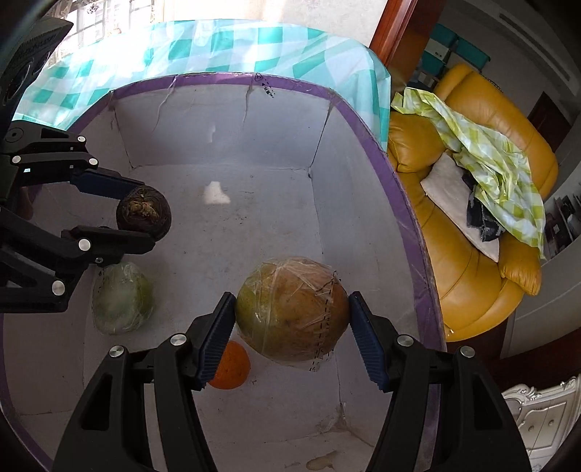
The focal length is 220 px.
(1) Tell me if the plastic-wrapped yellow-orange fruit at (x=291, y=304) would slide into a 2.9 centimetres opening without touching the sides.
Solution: no
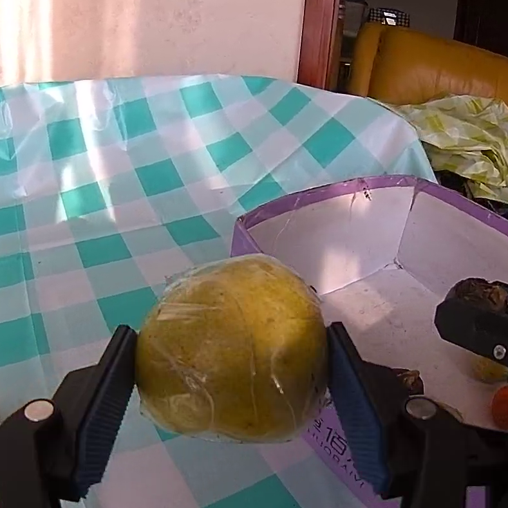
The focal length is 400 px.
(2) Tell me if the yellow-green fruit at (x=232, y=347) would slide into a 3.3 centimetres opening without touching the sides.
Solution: no
